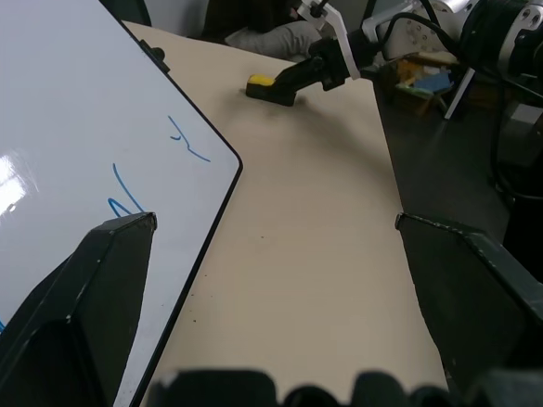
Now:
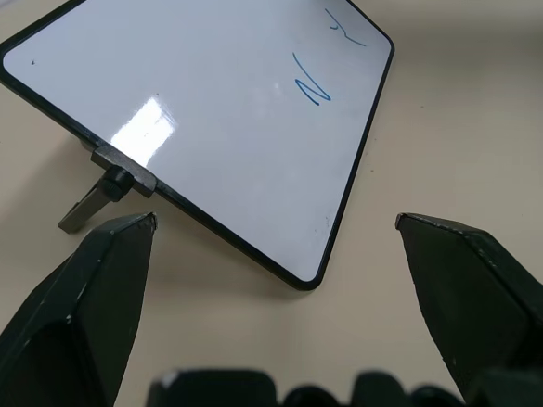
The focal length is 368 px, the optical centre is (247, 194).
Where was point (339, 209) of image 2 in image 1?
[138, 386]
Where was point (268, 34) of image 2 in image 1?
[83, 138]
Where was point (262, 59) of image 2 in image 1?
[63, 170]
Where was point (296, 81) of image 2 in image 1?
[110, 200]
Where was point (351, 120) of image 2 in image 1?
[177, 251]
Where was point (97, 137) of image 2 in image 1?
out of view
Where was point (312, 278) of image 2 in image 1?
out of view
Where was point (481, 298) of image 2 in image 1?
on the gripper
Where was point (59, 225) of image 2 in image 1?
out of view
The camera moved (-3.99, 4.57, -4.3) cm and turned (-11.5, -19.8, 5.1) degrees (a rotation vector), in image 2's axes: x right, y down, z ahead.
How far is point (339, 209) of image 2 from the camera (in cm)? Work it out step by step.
Same point in image 1: (138, 386)
Lens distortion: small
Without the rotation = (138, 386) rotated by (11.5, 19.8, -5.1) degrees = (284, 298)
Disparity in y = 298 - 209 = 89 px
Pixels from centre = 298 - 194 = 104 px
Depth = (focal length × move down - pixels from centre × move ahead) / disparity = (368 × 4.57 - 104 × (-4.3)) / 89 = (1681.76 - (-447.2)) / 89 = 2128.96 / 89 = 23.9 cm
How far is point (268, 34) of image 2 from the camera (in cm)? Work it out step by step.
Same point in image 1: (83, 138)
Lens distortion: small
Without the rotation = (83, 138) rotated by (11.5, 19.8, -5.1) degrees = (209, 76)
Disparity in x = 209 - 268 = -59 px
Pixels from centre = 209 - 247 = -38 px
Depth = (focal length × move right - pixels from centre × move ahead) / disparity = (368 × (-3.99) - (-38) × (-4.3)) / (-59) = (-1468.32 - 163.4) / (-59) = -1631.72 / (-59) = 27.7 cm
